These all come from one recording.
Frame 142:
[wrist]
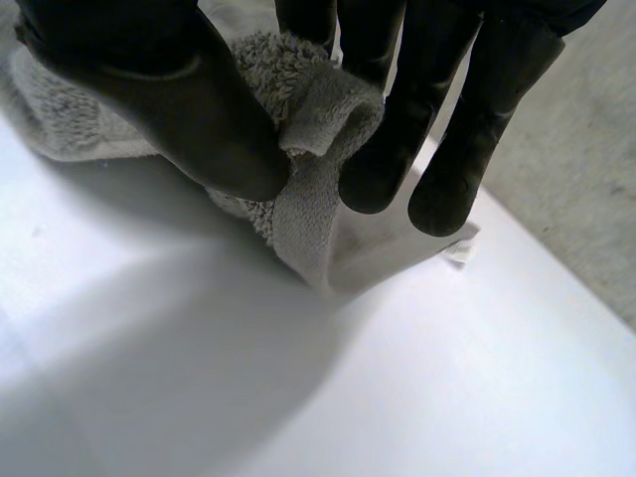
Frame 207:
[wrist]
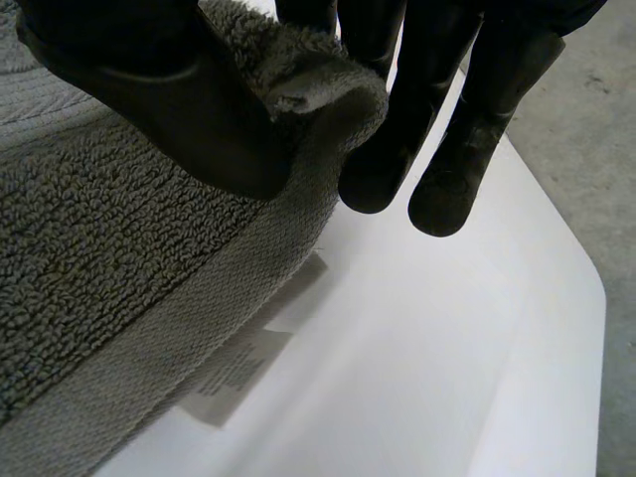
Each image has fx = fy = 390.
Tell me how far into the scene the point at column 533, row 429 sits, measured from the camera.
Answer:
~28.7 centimeters
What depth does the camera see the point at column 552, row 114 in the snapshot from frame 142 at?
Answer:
~50.5 centimeters
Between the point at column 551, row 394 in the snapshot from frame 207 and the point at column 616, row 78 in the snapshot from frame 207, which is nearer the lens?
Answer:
the point at column 551, row 394 in the snapshot from frame 207
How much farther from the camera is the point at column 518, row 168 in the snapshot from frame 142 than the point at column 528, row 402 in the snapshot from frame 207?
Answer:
24.7 centimeters
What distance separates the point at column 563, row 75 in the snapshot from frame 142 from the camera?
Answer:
~48.7 centimeters
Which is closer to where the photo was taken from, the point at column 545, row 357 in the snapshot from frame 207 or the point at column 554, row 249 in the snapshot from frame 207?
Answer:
the point at column 545, row 357 in the snapshot from frame 207
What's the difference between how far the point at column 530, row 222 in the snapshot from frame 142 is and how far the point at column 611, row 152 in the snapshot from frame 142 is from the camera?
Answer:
~7.2 centimeters
